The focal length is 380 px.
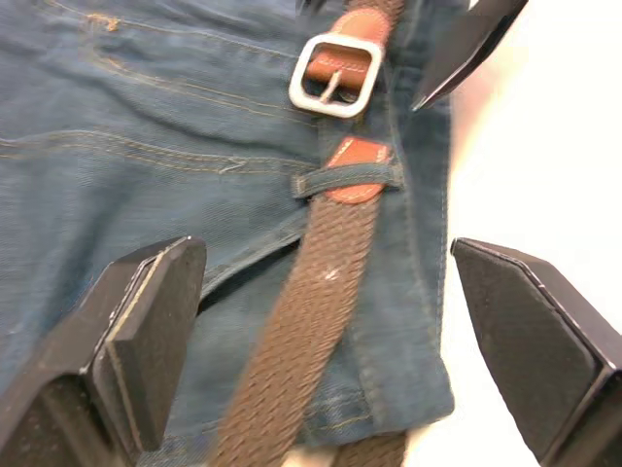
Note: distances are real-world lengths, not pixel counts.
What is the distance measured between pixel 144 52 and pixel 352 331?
17.7 cm

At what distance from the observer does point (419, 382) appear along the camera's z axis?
13.8 centimetres

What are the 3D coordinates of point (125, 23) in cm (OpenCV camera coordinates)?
(-9.9, -11.3, 20.6)

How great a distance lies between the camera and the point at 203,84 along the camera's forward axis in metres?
0.195

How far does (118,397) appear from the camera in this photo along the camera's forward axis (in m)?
0.062

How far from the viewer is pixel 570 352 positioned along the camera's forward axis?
0.062 metres

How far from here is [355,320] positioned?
0.149m

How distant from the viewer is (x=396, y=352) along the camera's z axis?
0.143m

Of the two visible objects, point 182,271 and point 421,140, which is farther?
point 421,140

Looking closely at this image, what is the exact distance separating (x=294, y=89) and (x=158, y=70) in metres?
0.072

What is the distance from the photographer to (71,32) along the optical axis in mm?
204

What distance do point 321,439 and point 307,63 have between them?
0.166m

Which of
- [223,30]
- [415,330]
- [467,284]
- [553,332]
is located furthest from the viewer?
[223,30]

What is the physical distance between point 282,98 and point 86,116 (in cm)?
9.4

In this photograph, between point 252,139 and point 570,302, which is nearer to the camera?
point 570,302

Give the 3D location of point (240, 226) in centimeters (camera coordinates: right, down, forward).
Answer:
(-3.0, -0.3, 16.8)

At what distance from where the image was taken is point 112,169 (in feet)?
0.551

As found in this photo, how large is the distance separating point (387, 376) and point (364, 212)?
6.4 cm

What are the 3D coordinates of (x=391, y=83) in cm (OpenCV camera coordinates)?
(4.3, -7.9, 20.1)

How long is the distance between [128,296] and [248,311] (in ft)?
0.297

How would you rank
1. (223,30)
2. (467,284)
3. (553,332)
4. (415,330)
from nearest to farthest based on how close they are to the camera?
(553,332) → (467,284) → (415,330) → (223,30)

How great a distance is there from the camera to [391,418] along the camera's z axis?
13.1 cm
